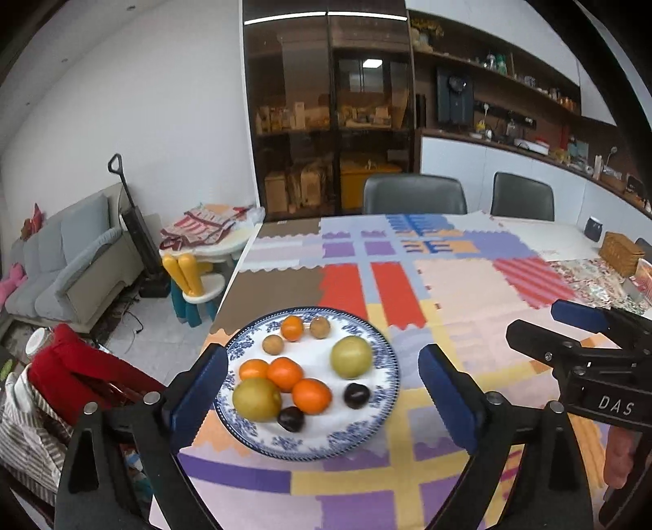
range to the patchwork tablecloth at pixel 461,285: 0.401m.
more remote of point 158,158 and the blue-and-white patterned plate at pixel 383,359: Point 158,158.
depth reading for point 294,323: 0.317m.
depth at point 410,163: 1.186m.
